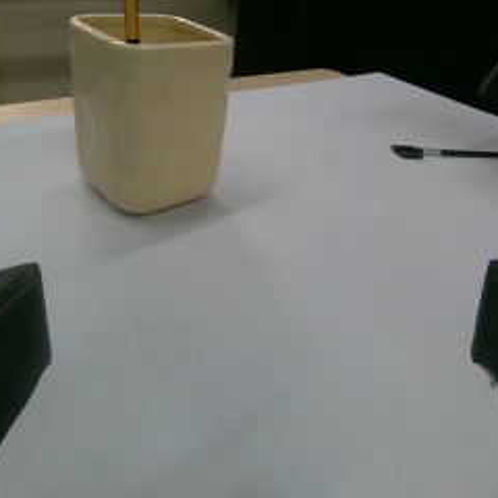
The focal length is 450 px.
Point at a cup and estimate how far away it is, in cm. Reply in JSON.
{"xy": [150, 88], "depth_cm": 24.8}
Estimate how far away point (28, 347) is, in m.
0.083
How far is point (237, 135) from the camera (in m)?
0.437
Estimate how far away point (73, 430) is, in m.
0.179
